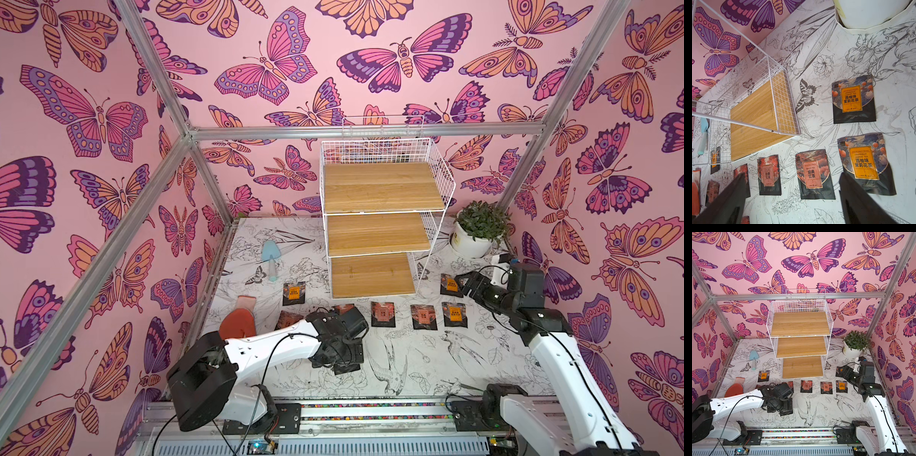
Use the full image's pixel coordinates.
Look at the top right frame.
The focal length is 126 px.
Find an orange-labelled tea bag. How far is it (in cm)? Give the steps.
Pixel: (853, 101)
Edge pixels: (851, 78), (854, 122)
Span in pixels = √((854 - 851)² + (122 - 78)²) = 44 px
True span ≈ 8.6 cm
Distance from the camera = focal length × true span / span in pixels = 126 × 8.6 / 44 = 24.6 cm
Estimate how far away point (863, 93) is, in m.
0.246
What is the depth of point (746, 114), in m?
0.442
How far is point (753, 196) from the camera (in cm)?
36.4
